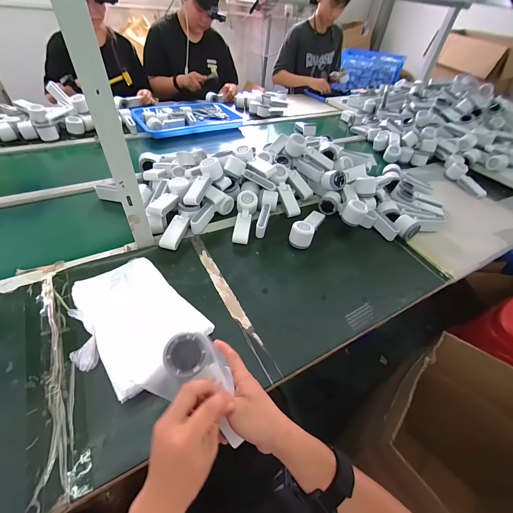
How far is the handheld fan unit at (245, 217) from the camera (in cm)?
71.2
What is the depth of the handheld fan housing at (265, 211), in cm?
73.1
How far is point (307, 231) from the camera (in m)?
0.69
